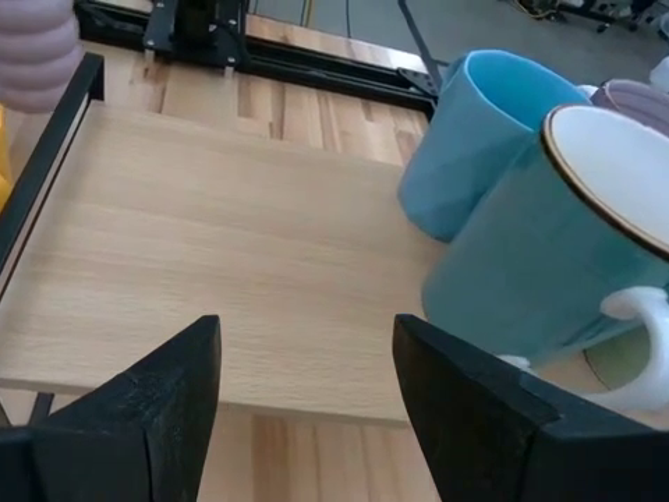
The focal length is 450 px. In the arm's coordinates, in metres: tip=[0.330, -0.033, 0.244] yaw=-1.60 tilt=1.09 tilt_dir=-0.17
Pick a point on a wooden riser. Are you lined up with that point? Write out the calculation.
Wooden riser: at (218, 265)
Spot straight below the gripper: (228, 463)
Gap right in the image ~ -0.013 m
Gap up in the image ~ 0.102 m
Image right, in the arm's axes = (cos(yaw), sin(yaw)) = (cos(-1.60), sin(-1.60)) = (-0.029, -1.000)
Image up, in the arm's axes = (-sin(yaw), cos(yaw)) = (1.000, -0.029)
Move = gap right * image right + gap up * image up = -0.013 * (-0.029, -1.000) + 0.102 * (1.000, -0.029) = (0.102, 0.010) m
Goal = tip + move = (0.330, -0.033) + (0.102, 0.010) = (0.432, -0.023) m
Length of the move = sqrt(0.102**2 + 0.010**2) = 0.102 m
Lined up (within 0.02 m)? 0.102 >= 0.02, so no
